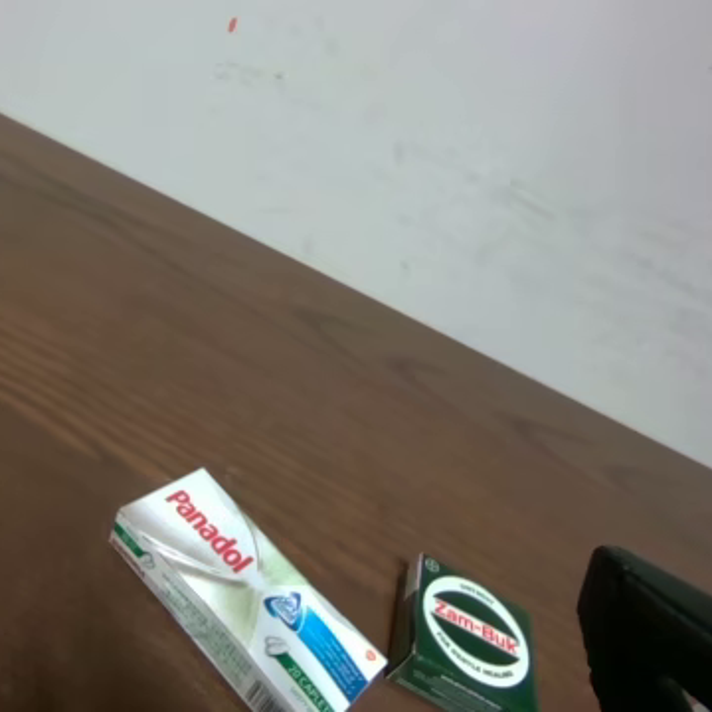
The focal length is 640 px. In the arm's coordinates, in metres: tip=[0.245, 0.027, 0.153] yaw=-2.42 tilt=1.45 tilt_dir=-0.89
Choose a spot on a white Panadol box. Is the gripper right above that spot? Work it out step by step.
White Panadol box: at (240, 590)
Where the gripper would land: below the picture
Gap right in the picture ≈ 0.049 m
Gap up in the picture ≈ 0.105 m
Picture right, in the arm's axes = (cos(yaw), sin(yaw)) = (cos(-2.42), sin(-2.42)) = (-0.751, -0.661)
Picture up, in the arm's axes = (-sin(yaw), cos(yaw)) = (0.661, -0.751)
Move = gap right · picture right + gap up · picture up = 0.049 · (-0.751, -0.661) + 0.105 · (0.661, -0.751) = (0.033, -0.111) m
New position = tip + move = (0.245, 0.027) + (0.033, -0.111) = (0.278, -0.084) m
Length of the move = √(0.033² + (-0.111)²) = 0.116 m
Lined up (within 0.02 m)? 0.116 ≥ 0.02, so no
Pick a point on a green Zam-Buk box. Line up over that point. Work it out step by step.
Green Zam-Buk box: at (465, 637)
Where the gripper would land: below the picture
Gap right in the picture ≈ 0.161 m
Gap up in the picture ≈ 0.114 m
Picture right, in the arm's axes = (cos(yaw), sin(yaw)) = (cos(-2.42), sin(-2.42)) = (-0.751, -0.661)
Picture up, in the arm's axes = (-sin(yaw), cos(yaw)) = (0.661, -0.751)
Move = gap right · picture right + gap up · picture up = 0.161 · (-0.751, -0.661) + 0.114 · (0.661, -0.751) = (-0.046, -0.192) m
New position = tip + move = (0.245, 0.027) + (-0.046, -0.192) = (0.199, -0.165) m
Length of the move = √((-0.046)² + (-0.192)²) = 0.197 m
Lined up already (within 0.02 m)? 0.197 ≥ 0.02, so no
